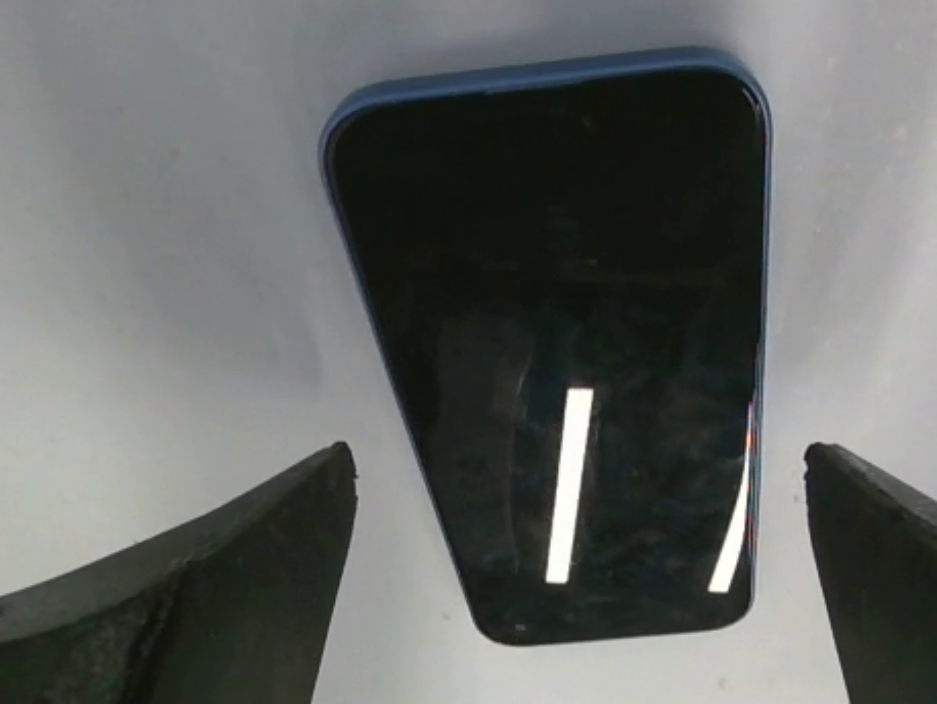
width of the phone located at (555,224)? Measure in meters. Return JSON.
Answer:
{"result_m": 0.070}
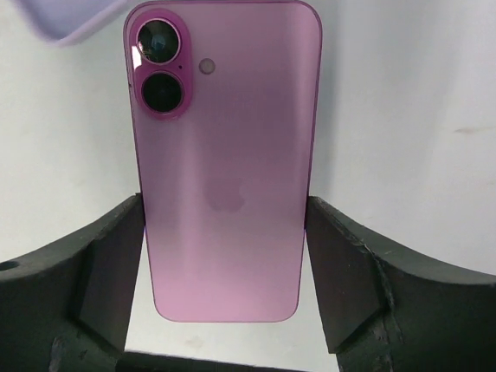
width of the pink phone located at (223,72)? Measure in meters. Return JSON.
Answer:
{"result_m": 0.070}
